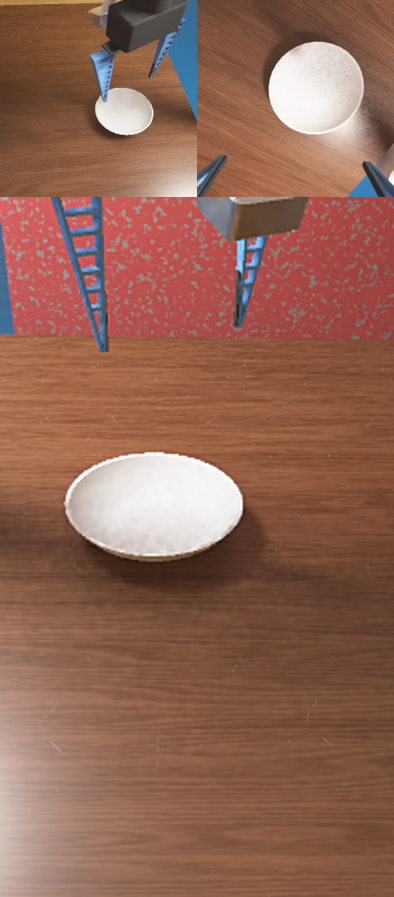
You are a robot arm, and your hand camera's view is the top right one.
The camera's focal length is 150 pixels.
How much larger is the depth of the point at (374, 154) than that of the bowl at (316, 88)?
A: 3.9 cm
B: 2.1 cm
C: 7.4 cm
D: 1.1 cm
A
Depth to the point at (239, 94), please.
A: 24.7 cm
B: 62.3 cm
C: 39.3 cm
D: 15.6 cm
A
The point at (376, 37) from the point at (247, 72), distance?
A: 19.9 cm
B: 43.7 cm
A
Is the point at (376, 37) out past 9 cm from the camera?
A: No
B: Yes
B
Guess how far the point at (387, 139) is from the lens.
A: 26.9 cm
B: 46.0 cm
A
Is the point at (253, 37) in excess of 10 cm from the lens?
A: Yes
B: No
A
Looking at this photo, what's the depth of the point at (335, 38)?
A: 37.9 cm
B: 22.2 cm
B
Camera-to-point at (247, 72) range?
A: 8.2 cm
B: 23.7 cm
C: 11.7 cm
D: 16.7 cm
B
